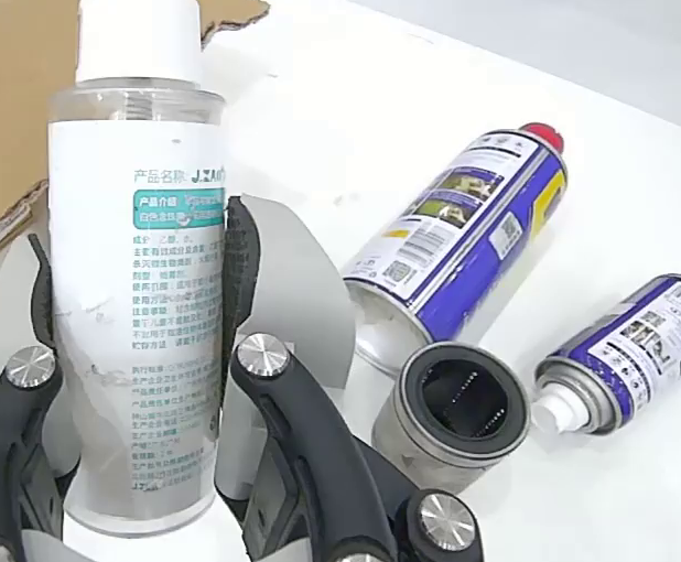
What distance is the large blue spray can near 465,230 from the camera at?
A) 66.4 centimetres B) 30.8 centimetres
B)
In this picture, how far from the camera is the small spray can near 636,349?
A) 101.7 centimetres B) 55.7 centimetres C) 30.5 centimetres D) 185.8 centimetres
C)
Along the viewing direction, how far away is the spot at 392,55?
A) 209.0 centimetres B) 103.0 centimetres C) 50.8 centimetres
C)
